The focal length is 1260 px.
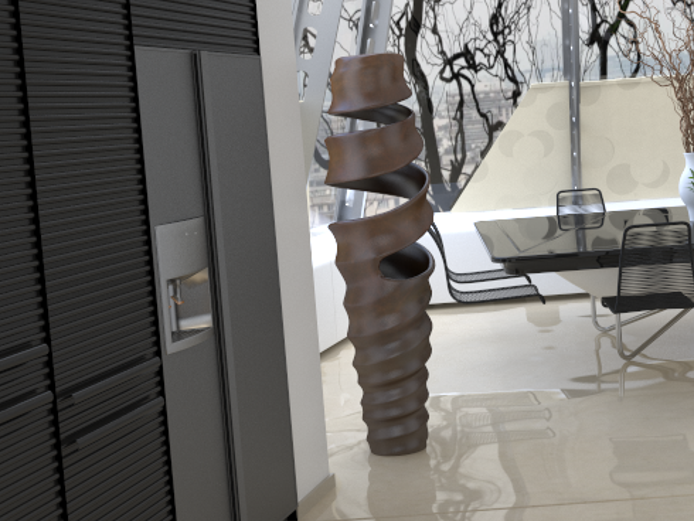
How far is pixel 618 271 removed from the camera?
692 centimetres

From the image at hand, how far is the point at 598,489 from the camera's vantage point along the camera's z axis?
4992 millimetres

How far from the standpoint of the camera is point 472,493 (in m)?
5.09

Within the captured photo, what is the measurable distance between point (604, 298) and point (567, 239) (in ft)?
1.73

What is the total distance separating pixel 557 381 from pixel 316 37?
2915 mm

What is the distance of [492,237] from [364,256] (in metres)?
2.37

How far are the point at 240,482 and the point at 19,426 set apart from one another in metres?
1.34

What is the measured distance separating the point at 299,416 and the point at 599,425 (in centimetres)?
169

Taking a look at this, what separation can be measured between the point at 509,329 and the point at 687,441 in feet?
11.0

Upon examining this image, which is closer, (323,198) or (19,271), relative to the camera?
(19,271)

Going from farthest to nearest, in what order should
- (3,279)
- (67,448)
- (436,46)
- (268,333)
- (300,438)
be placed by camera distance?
1. (436,46)
2. (300,438)
3. (268,333)
4. (67,448)
5. (3,279)

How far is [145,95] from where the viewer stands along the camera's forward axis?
12.7 feet

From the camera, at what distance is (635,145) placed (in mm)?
10177

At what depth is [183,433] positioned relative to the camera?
402 cm

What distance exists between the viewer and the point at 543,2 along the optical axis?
9817 millimetres

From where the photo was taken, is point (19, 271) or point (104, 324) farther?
point (104, 324)

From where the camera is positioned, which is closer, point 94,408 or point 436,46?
point 94,408

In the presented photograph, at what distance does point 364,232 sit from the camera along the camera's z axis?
558cm

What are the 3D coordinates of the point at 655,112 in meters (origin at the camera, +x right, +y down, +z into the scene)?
(2.51, -1.20, 10.06)

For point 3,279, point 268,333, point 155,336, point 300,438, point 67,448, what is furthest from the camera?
point 300,438

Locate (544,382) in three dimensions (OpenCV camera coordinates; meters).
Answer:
(1.11, 0.69, 7.02)

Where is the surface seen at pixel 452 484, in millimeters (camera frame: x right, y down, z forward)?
(439, 930, 5232)

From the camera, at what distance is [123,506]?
365 cm
